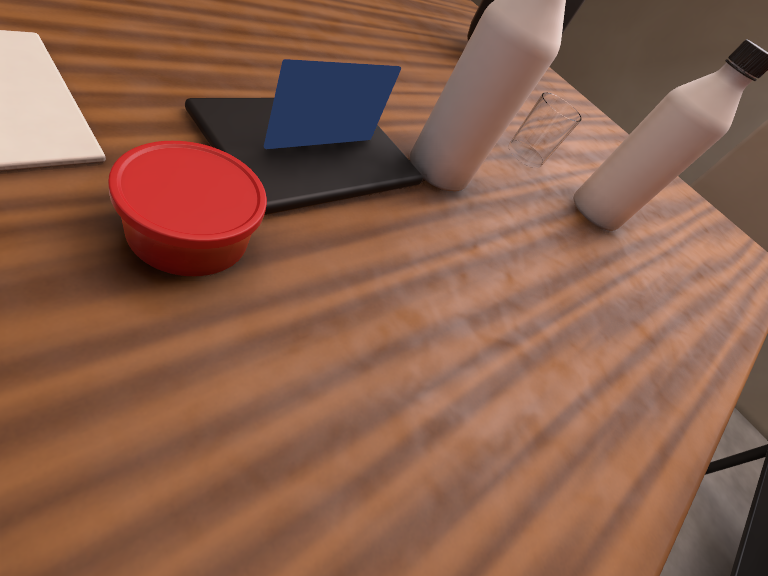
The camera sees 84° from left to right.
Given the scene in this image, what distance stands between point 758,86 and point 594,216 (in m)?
1.875

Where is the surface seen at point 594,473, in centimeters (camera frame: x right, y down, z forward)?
(17.8, 15.7, 35.7)

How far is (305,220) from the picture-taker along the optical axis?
0.404 m

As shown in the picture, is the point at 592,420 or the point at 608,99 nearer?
the point at 592,420

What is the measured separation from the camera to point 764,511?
1.269m

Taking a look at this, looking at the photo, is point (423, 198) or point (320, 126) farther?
point (423, 198)

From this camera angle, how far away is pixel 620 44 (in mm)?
2102

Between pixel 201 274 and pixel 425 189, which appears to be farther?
pixel 425 189

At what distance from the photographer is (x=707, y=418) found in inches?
18.26

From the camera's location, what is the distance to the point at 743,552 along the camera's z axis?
3.745ft

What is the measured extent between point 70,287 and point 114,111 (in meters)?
0.202

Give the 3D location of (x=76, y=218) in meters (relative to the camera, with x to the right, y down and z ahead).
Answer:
(-0.226, -0.051, 0.312)

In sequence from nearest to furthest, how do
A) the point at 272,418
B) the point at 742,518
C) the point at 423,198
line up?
the point at 272,418 < the point at 423,198 < the point at 742,518

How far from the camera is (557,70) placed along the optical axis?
7.704ft

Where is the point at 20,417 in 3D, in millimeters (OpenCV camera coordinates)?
(-196, 70, 228)

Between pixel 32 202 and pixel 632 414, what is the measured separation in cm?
54.6

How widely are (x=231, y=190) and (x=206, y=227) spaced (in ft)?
0.147

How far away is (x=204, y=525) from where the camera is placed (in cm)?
23.1

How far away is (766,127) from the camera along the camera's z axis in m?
1.355

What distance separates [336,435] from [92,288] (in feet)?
0.631

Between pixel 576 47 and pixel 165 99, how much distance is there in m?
2.455

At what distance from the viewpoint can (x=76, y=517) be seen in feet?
0.698

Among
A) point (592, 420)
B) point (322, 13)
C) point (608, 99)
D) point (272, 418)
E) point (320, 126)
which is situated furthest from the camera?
point (608, 99)
